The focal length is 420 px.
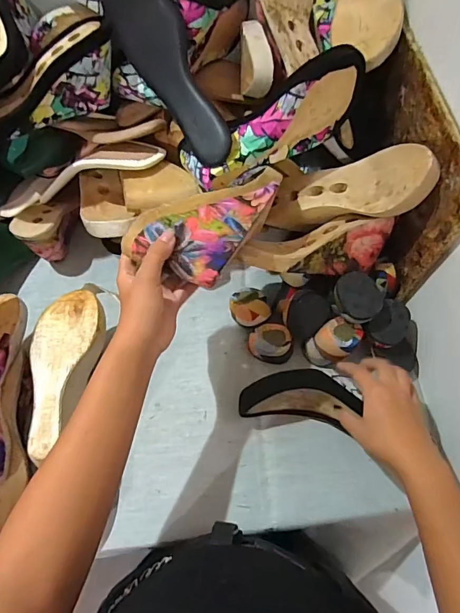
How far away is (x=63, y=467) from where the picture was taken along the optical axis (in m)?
0.338

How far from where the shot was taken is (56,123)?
527 millimetres

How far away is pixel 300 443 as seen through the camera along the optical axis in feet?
1.822

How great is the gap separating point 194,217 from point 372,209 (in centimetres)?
22.2

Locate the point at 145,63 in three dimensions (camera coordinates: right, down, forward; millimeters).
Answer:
(-101, -292, 504)

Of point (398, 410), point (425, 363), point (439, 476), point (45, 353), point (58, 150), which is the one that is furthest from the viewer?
point (58, 150)

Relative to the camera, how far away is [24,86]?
1.644ft

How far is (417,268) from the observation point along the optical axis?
0.528m

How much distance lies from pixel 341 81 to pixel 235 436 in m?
0.441

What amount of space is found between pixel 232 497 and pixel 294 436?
0.366 ft

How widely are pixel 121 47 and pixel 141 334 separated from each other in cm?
37.1

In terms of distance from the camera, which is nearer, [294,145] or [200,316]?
[294,145]

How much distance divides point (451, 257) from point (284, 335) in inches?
8.77

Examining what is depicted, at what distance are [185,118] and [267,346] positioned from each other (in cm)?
30.3

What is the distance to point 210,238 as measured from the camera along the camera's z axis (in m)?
0.416

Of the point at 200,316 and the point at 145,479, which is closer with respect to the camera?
the point at 145,479

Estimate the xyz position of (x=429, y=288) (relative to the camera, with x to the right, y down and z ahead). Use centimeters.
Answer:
(25.1, -2.3, 52.8)

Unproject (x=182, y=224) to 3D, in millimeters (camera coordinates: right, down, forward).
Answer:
(-47, -80, 411)

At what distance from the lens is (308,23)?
1.805 ft

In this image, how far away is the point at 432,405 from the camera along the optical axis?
55.1cm

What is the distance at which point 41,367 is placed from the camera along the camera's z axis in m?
0.480

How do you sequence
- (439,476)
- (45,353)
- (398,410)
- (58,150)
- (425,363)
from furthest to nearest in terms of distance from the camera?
1. (58,150)
2. (425,363)
3. (45,353)
4. (398,410)
5. (439,476)
